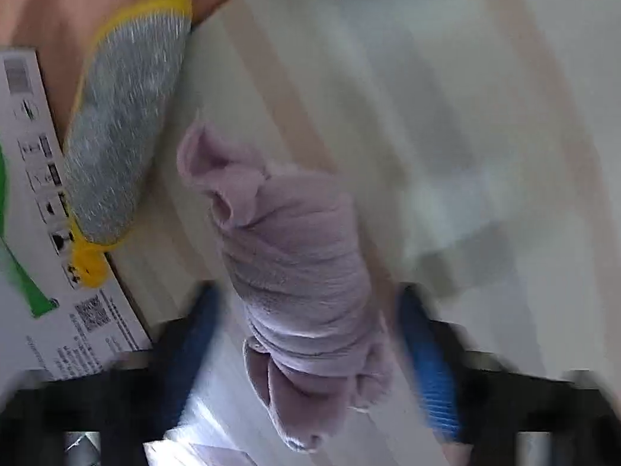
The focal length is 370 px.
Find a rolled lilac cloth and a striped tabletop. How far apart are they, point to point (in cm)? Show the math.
Rolled lilac cloth: at (303, 297), depth ~ 10.4 cm
Striped tabletop: at (517, 178), depth ~ 10.0 cm
Offset in the image plane ~ 7.5 cm
Depth offset = 10.4 - 10.0 = 0.4 cm
Distance = sqrt(offset in the image plane**2 + depth offset**2) = sqrt(7.5**2 + 0.4**2) = 7.5 cm
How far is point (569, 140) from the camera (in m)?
0.090
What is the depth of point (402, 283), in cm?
12.6
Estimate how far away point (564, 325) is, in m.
0.103
